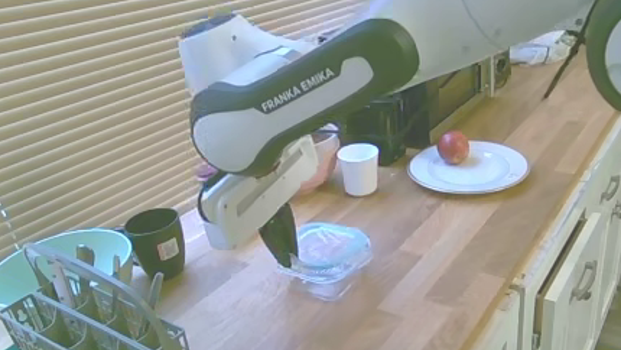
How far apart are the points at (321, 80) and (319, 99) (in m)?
0.018
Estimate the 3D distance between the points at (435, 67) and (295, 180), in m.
0.359
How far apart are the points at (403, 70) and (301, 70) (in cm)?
9.0
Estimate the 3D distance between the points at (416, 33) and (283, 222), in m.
0.404
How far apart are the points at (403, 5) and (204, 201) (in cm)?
34.6
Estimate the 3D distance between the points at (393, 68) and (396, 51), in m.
0.014
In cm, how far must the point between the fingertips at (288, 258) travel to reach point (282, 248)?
3.7
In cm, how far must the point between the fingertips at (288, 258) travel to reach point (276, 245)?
4.2
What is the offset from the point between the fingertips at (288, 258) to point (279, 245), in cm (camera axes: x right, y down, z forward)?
-0.5, -2.3, -3.8
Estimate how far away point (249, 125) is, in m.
0.524
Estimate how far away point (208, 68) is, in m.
0.618
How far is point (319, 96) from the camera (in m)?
0.491
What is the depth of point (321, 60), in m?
0.474
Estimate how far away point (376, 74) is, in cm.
46.7
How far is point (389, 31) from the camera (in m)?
0.450
